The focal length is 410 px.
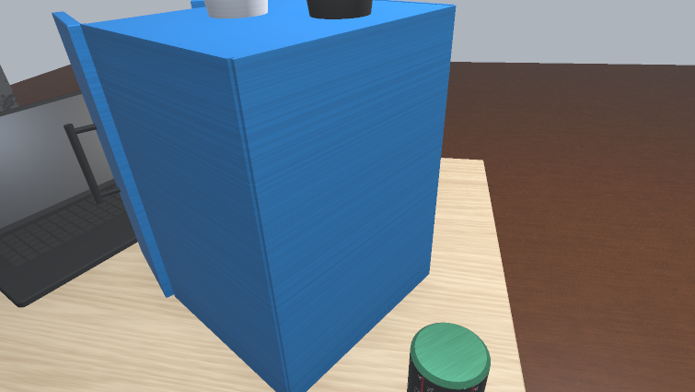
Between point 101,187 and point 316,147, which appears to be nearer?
point 316,147

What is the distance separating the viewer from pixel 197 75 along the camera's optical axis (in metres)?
0.299

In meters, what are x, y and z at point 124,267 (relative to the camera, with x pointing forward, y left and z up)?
(0.673, 0.365, -0.116)

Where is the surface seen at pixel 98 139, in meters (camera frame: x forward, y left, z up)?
(0.887, 0.537, 0.121)

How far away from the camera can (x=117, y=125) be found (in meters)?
0.466

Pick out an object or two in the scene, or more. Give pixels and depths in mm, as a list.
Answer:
- can [445, 379]: 362 mm
- laptop [27, 197]: 779 mm

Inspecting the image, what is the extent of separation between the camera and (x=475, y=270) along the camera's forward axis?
64.1 centimetres

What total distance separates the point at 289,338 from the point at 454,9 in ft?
1.255

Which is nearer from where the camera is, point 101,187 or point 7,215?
point 7,215

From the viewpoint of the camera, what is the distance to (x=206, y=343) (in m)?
0.537

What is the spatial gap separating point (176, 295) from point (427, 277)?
1.234 feet

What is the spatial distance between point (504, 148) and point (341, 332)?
2567 mm

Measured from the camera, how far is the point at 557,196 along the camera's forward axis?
2.247 meters

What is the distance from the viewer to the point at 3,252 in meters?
0.695

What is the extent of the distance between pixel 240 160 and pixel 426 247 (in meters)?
0.362

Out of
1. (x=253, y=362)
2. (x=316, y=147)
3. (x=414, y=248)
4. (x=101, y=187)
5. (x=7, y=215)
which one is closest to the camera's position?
(x=316, y=147)

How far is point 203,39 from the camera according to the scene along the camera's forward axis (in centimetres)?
32.7

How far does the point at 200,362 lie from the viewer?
0.512 metres
